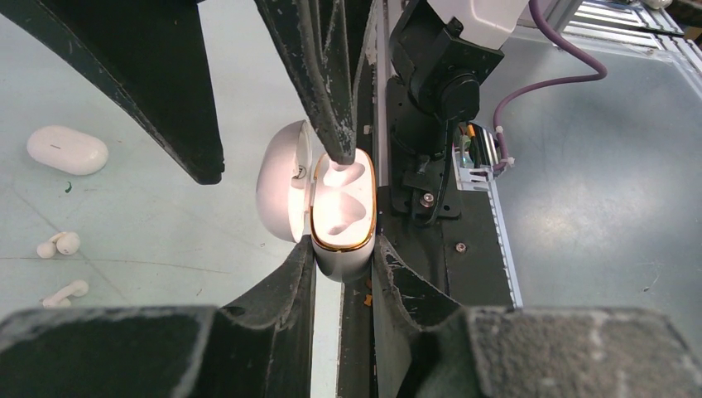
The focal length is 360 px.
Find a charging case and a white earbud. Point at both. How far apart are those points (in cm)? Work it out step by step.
Charging case: pixel (320, 199), depth ≈ 12.0 cm
White earbud: pixel (64, 240), depth ≈ 27.7 cm
Offset in the image plane ≈ 21.9 cm
Depth offset = 27.7 - 12.0 = 15.7 cm
Distance = √(offset in the image plane² + depth offset²) = √(21.9² + 15.7²) = 26.9 cm
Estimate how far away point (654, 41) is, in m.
0.625
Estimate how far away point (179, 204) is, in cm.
32.4
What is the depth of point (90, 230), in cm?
29.9
